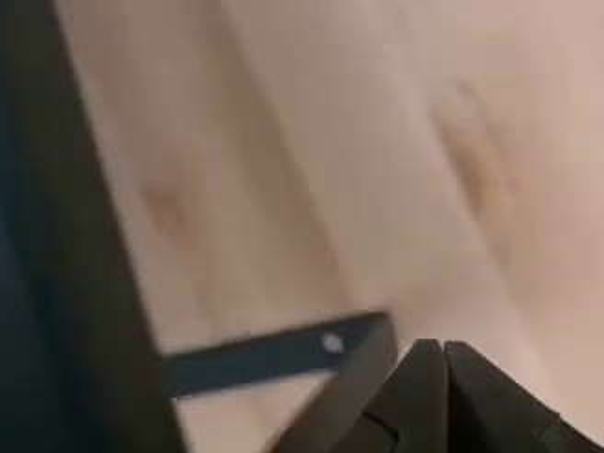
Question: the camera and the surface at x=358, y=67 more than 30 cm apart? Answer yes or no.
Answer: no

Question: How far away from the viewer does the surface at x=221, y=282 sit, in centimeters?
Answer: 19.3 cm

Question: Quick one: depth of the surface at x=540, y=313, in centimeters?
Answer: 16.5 cm

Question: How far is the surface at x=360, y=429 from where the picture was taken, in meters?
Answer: 0.069 m

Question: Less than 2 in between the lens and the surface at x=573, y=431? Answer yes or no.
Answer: no

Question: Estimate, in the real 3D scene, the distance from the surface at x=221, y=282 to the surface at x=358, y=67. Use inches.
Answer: 3.1 in

